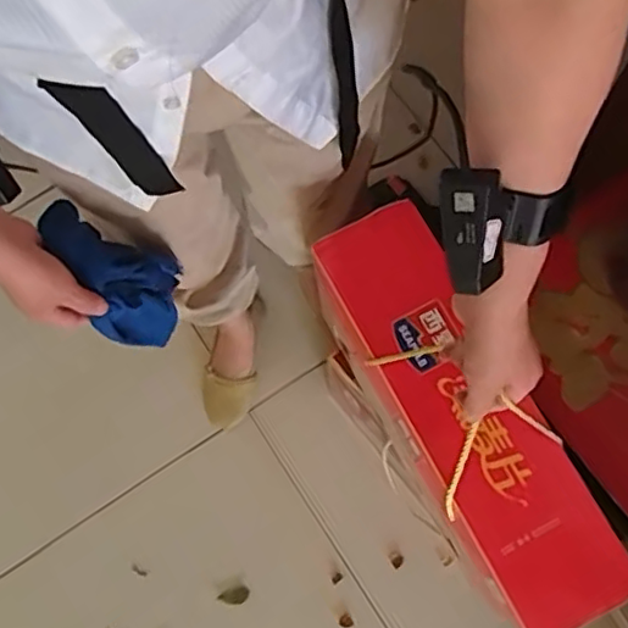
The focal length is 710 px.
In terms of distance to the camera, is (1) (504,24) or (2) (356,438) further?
(2) (356,438)

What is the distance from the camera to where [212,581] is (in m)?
1.213

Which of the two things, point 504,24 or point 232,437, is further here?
point 232,437

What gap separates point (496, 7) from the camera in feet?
1.111

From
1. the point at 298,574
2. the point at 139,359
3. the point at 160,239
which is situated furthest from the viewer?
the point at 139,359

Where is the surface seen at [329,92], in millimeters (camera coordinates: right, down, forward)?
(12, -174, 555)

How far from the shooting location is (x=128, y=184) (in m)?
0.577

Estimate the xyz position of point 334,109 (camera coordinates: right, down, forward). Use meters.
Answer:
(0.017, -0.168, 0.581)

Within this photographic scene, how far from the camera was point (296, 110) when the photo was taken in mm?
543

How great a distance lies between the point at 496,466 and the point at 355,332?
7.20 inches

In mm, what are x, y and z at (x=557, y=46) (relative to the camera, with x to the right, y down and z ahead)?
(115, -126, 335)

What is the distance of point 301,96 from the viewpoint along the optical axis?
0.534 metres

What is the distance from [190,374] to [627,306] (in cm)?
81.4

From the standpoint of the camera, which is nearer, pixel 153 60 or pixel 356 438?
pixel 153 60

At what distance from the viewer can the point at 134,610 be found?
121.3 centimetres

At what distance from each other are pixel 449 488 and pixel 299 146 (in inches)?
13.37

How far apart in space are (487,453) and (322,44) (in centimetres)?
38.6

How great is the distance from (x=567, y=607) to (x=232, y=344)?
2.549ft

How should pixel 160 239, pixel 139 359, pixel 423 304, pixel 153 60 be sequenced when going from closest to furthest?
pixel 153 60
pixel 423 304
pixel 160 239
pixel 139 359

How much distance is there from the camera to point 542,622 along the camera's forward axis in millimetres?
610

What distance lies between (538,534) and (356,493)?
63.2 centimetres

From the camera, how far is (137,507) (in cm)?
126.7

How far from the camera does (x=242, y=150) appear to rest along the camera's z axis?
74.5cm
